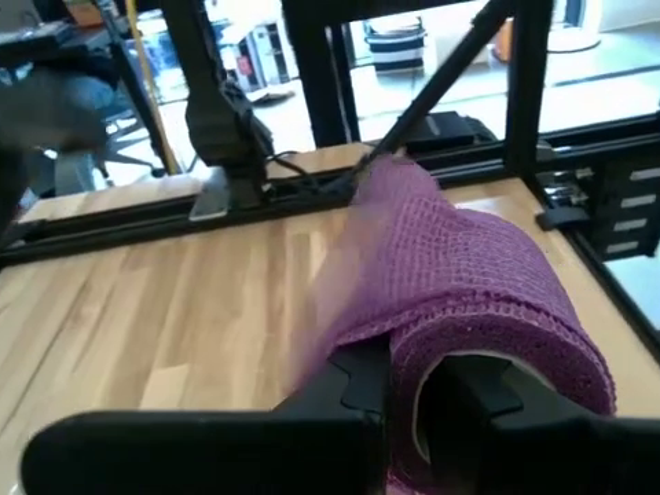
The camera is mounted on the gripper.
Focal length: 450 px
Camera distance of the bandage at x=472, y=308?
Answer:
Maybe 8.0 centimeters.
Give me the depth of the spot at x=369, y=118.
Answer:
The spot at x=369, y=118 sits about 251.7 centimeters away.
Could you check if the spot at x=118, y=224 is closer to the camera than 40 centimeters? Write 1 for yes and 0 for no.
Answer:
0
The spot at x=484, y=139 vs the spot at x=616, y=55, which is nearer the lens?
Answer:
The spot at x=484, y=139, by the look of it.
